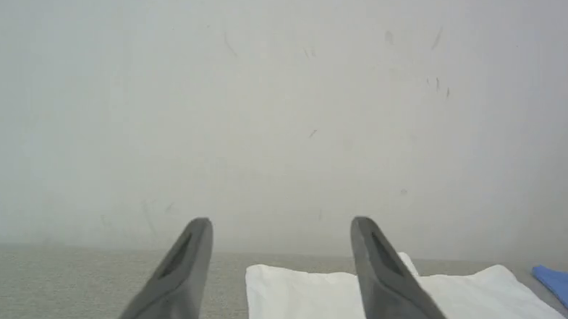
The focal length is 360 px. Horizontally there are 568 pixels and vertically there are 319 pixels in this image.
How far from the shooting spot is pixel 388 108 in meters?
0.497

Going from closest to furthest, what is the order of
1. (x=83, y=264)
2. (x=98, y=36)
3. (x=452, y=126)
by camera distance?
(x=83, y=264), (x=98, y=36), (x=452, y=126)

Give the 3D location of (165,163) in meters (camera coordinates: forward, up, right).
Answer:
(0.513, -0.007, -0.169)

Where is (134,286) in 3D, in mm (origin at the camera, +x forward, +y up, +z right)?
(352, -127, -149)

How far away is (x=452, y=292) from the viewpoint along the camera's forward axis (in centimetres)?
36.6

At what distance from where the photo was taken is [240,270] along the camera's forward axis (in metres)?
0.389

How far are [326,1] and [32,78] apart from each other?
38.2 centimetres

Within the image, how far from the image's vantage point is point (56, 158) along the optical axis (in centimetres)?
50.3

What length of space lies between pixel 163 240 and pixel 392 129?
1.269ft

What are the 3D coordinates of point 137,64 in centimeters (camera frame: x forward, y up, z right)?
(45.9, 11.9, -18.5)

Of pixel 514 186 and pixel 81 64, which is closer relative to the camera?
pixel 81 64

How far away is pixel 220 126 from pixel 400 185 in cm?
28.4

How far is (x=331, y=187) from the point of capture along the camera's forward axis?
0.540 metres

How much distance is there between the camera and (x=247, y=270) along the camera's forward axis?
0.384m

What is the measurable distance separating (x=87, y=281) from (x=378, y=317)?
36.4 cm

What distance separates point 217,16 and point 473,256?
22.00 inches

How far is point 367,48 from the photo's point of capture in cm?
46.5

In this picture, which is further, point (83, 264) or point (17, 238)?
point (17, 238)

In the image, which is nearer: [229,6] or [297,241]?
[229,6]

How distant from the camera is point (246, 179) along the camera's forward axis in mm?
528

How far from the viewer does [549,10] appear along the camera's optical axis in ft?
1.496

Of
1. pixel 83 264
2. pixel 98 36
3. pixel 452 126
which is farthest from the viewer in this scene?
pixel 452 126

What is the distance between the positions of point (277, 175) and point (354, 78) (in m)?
0.175
